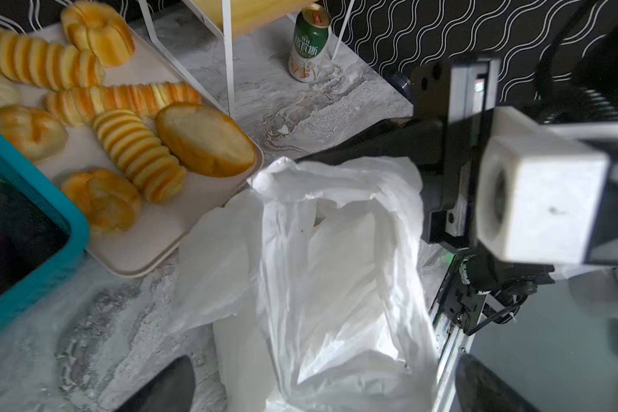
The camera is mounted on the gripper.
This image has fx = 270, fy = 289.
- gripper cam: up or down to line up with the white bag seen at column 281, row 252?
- up
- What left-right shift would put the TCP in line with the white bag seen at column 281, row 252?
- 2.0 cm left
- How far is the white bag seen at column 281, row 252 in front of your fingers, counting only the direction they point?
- ~4.4 cm
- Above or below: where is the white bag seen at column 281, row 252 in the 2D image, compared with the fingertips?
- above
